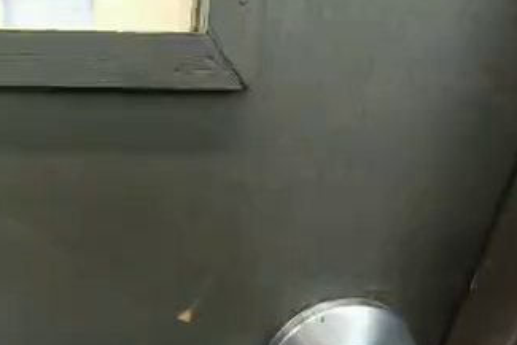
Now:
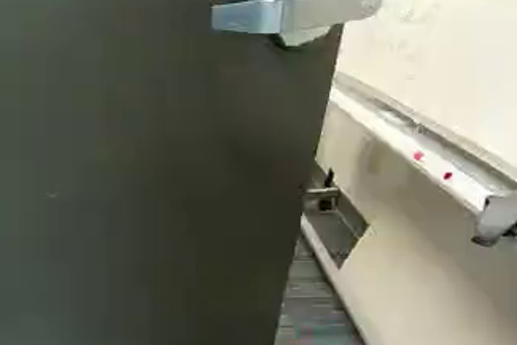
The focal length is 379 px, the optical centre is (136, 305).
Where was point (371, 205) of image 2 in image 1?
hidden
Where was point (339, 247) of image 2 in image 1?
hidden
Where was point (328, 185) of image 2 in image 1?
hidden
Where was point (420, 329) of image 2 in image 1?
out of view
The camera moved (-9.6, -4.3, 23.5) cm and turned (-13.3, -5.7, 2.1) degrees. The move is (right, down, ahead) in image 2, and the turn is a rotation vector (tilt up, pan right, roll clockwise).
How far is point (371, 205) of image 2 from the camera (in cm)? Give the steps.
Same point in image 1: hidden, so can't triangulate
Estimated depth: about 164.7 cm
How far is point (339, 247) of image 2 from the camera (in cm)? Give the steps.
Same point in image 1: hidden, so can't triangulate
Estimated depth: about 173.6 cm
